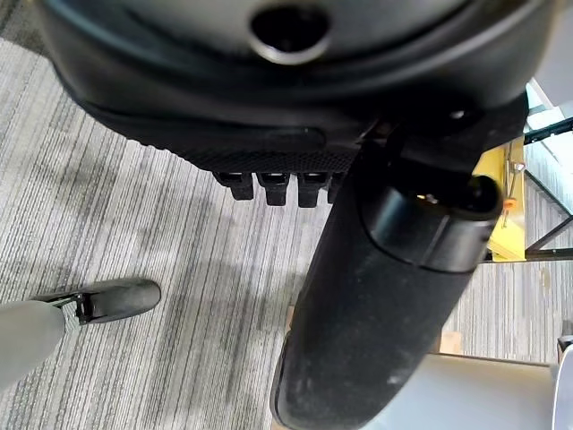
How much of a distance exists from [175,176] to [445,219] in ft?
1.975

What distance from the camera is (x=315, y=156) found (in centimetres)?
7.2

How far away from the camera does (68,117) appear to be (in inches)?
19.83

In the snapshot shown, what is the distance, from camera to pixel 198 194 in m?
0.589

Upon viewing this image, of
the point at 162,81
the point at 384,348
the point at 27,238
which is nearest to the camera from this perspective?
the point at 162,81

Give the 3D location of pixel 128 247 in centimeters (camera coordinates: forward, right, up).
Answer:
(51.8, -32.6, -4.1)

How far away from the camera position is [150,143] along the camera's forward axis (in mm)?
65

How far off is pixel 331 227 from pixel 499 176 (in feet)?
2.971

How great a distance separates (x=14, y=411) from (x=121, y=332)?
0.181m

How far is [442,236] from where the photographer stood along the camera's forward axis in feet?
0.199

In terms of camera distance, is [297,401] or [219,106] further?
[297,401]

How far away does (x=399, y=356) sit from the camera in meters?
0.077

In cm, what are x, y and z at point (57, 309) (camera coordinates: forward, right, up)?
(36.4, -32.7, -11.3)

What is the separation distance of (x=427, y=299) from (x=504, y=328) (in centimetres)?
143.1

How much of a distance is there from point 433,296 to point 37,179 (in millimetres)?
643

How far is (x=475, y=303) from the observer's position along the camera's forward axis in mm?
1061

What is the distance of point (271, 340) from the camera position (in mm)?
622

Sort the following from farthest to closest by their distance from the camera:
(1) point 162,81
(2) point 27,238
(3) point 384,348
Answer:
(2) point 27,238 > (3) point 384,348 > (1) point 162,81

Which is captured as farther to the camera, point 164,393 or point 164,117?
point 164,393

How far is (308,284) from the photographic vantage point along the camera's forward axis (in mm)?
80

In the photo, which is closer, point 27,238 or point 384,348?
point 384,348

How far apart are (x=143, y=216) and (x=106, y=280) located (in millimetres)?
134

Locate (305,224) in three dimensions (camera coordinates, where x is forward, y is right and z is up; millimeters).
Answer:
(716, 16, 4)
